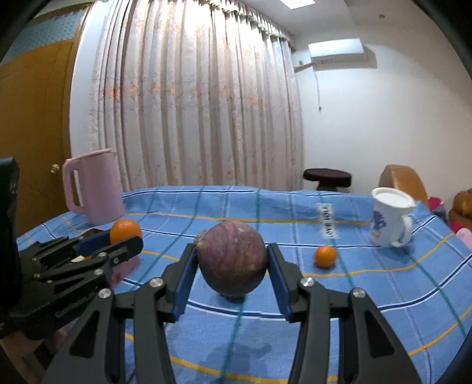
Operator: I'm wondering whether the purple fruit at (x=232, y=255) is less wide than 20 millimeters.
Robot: No.
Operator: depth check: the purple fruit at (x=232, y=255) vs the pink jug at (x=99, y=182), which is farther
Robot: That would be the pink jug.
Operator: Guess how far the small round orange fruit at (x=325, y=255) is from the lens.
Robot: Somewhere near 235 millimeters.
